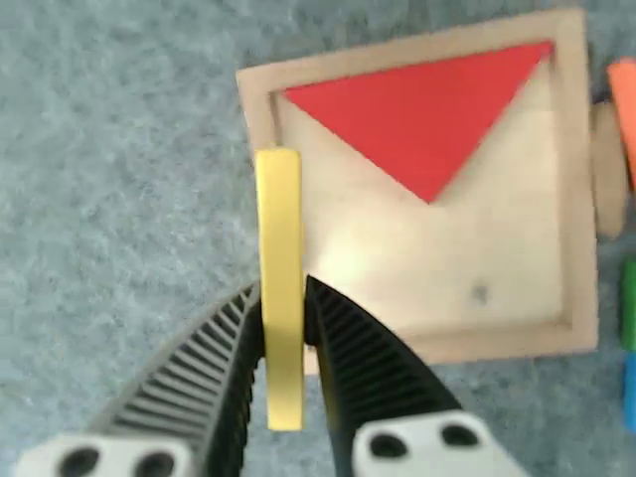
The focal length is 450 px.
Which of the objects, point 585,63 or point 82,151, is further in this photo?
point 82,151

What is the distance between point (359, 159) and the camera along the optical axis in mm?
175

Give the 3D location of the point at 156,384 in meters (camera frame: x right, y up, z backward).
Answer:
(-0.031, -0.028, -0.087)

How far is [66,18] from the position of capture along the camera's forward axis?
0.581ft

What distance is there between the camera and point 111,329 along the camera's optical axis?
0.198 m

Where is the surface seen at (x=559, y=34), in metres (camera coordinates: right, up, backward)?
(0.085, 0.071, -0.156)

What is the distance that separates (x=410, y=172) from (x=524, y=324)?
7.8 cm

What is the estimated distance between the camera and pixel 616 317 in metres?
0.180

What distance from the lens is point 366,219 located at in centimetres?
18.0

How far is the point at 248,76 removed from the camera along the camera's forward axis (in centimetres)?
16.9

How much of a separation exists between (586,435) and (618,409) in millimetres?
17

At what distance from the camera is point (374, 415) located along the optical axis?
8.3 centimetres

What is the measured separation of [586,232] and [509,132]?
48 mm

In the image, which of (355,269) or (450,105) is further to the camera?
(355,269)

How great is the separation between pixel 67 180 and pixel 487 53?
6.77 inches

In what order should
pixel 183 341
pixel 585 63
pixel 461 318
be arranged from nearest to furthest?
1. pixel 183 341
2. pixel 585 63
3. pixel 461 318

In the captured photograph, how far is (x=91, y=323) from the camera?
0.651ft

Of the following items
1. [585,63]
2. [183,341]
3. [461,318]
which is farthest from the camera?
[461,318]

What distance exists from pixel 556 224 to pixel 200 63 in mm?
151

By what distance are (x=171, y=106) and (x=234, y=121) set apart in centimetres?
2.6

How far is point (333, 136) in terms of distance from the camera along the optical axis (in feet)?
0.568

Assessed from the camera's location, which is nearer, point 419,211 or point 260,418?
point 419,211

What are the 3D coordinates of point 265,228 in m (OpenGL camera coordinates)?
(-0.012, 0.003, -0.107)
